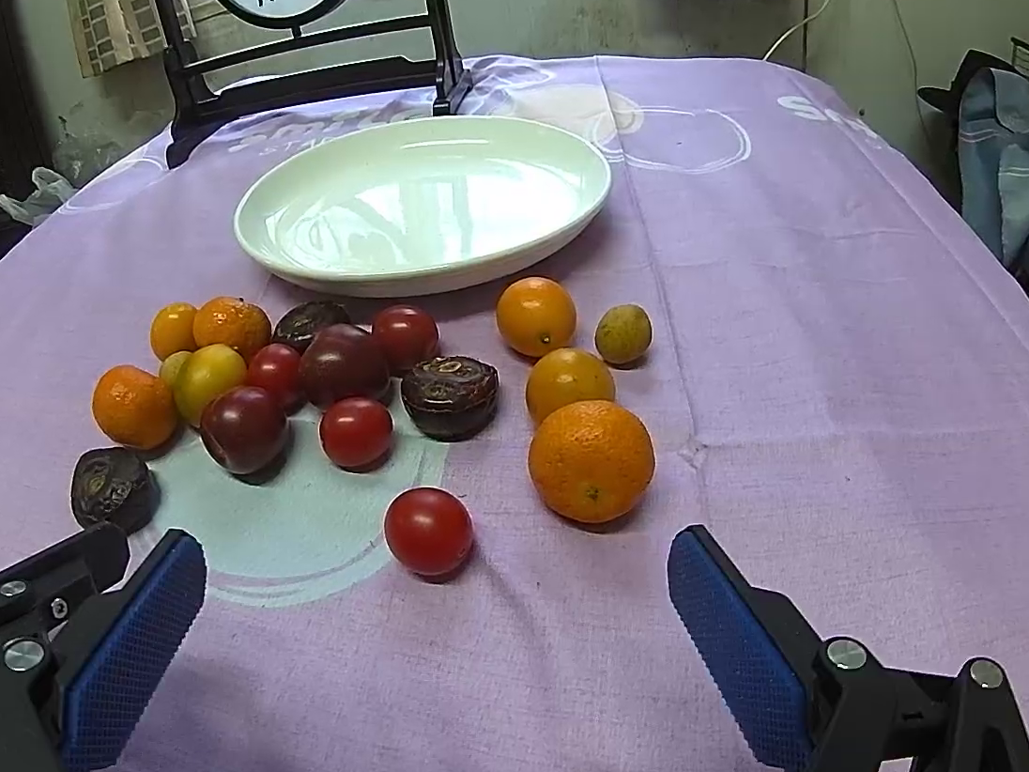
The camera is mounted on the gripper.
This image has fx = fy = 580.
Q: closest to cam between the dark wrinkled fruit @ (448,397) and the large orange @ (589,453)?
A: Going with the large orange.
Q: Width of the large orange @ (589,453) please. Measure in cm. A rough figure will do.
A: Approximately 4cm.
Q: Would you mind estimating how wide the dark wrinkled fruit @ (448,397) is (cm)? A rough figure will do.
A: 4cm
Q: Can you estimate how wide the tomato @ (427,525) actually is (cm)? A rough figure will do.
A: 3cm, roughly.
